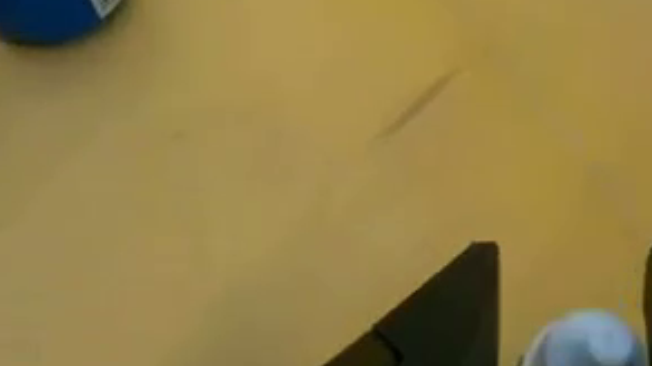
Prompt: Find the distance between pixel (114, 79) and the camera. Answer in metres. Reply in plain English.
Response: In this image, the depth of pixel (114, 79) is roughly 0.176 m.

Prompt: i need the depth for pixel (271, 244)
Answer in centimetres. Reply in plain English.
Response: The z-distance from the camera to pixel (271, 244) is 15.1 cm.

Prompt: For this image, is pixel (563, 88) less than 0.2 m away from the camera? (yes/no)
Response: yes

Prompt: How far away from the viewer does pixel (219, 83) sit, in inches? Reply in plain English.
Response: Relative to the camera, pixel (219, 83) sits at a depth of 6.8 in.

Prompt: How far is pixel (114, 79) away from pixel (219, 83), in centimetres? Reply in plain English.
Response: Pixel (114, 79) and pixel (219, 83) sit about 2.3 cm from each other.

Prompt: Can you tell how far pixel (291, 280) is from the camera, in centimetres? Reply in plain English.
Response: Pixel (291, 280) has a depth from the camera of 14.7 cm.

